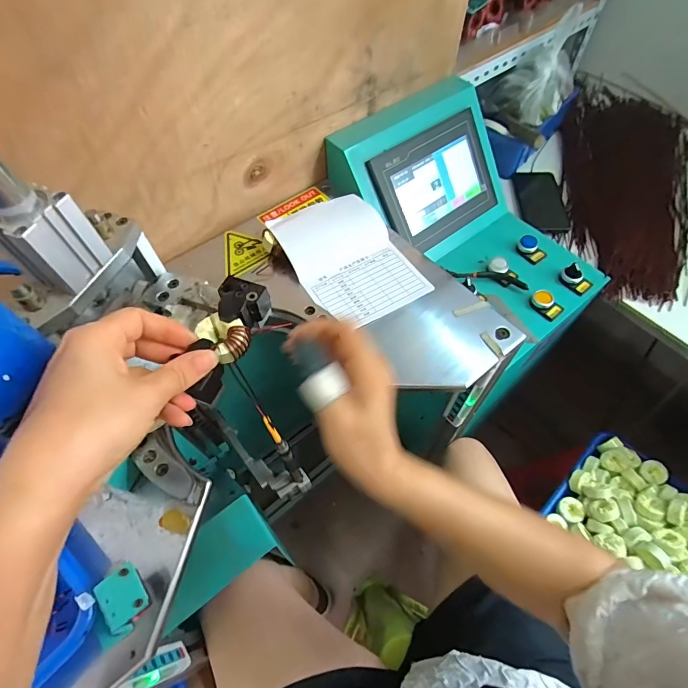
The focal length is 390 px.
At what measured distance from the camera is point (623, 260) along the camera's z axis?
0.613m

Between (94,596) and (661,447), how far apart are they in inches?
53.06

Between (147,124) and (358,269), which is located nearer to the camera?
(147,124)

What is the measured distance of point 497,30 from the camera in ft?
2.352

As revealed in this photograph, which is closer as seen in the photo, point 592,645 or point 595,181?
point 592,645

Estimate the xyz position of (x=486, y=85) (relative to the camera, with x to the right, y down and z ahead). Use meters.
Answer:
(0.276, -0.497, 0.772)

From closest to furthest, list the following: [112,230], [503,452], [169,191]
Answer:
[112,230] → [169,191] → [503,452]

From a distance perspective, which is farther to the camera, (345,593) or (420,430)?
(345,593)

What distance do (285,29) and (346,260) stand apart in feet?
0.813

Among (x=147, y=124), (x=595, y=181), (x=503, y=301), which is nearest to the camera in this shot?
(x=147, y=124)

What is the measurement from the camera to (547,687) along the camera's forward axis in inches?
14.88

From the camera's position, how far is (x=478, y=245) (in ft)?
2.088

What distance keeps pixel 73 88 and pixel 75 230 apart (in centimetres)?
16.8

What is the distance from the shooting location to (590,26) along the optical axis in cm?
87.2

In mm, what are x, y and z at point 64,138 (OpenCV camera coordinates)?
(-253, -185, 365)

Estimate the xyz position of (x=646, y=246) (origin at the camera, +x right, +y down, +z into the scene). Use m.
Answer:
(0.468, -0.149, 0.605)

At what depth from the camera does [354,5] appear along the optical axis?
1.493ft

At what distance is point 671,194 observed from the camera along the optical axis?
2.452ft

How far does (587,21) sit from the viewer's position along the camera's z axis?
85.6cm

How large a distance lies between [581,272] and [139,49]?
602 millimetres

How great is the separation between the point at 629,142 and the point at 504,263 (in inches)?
18.96

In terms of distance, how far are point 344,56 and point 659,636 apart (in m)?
0.624

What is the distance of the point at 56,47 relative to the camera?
13.00 inches
